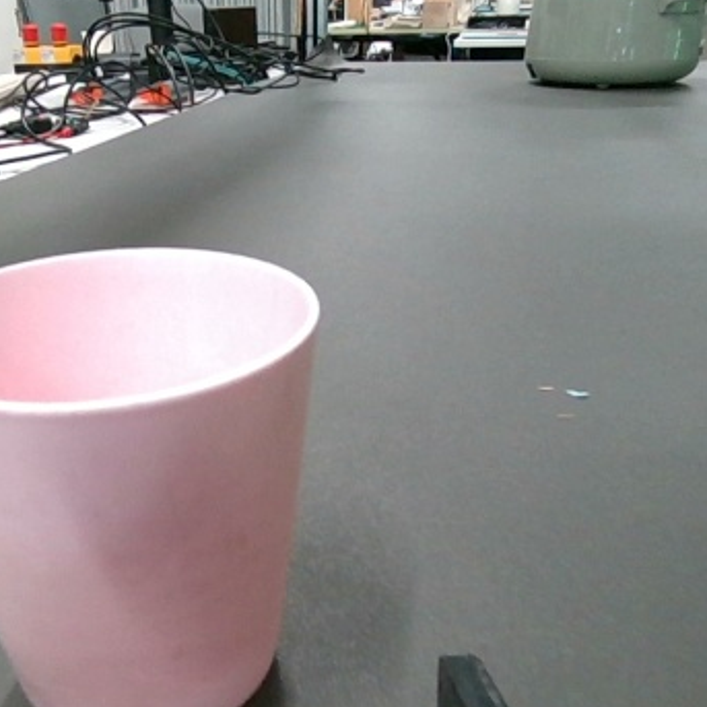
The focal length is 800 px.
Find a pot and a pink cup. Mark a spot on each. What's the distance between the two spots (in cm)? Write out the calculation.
Pot: pixel (617, 19), depth ≈ 108.2 cm
Pink cup: pixel (155, 510), depth ≈ 12.1 cm
Difference in the image plane ≈ 74.5 cm
Depth difference = 108.2 - 12.1 = 96.1 cm
Distance = √(difference in the image plane² + depth difference²) = √(74.5² + 96.1²) = 121.6 cm
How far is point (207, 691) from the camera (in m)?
0.152
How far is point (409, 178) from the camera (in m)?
0.633
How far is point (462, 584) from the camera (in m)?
0.198
